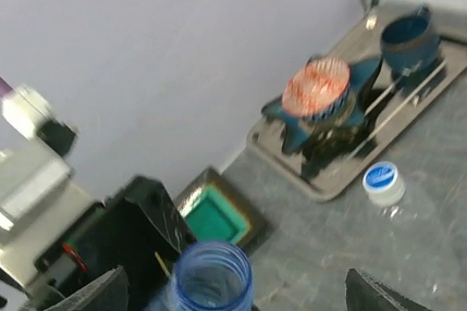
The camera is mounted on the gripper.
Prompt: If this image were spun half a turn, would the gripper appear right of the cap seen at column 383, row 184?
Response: yes

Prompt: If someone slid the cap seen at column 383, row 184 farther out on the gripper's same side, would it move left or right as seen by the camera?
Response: right

